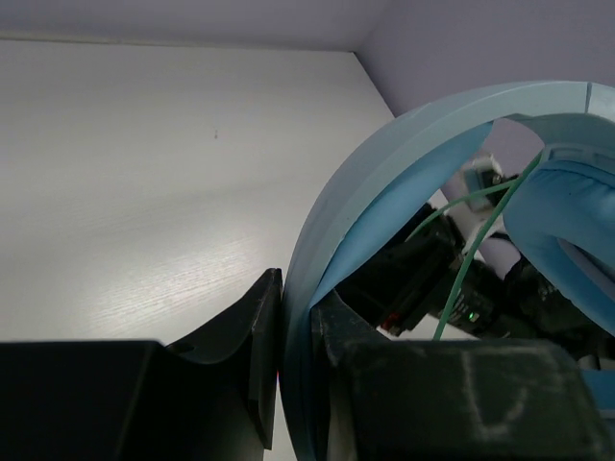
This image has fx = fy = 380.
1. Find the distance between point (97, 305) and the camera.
It's 41.5 centimetres away.
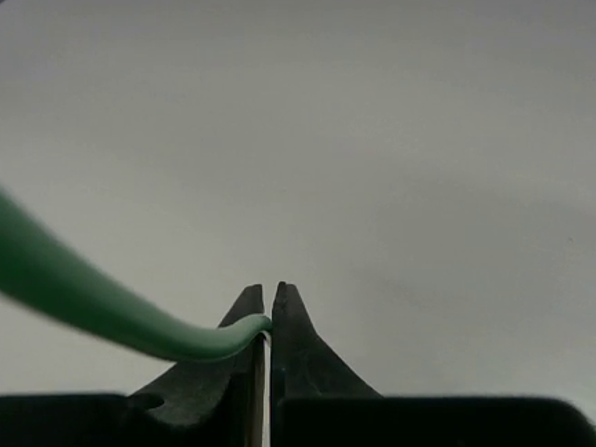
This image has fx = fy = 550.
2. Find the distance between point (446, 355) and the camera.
It's 23.5 centimetres away.
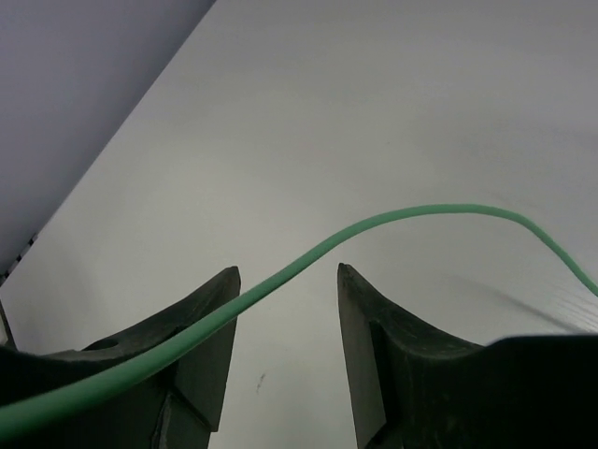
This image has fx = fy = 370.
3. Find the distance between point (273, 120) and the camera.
It's 37.8 centimetres away.
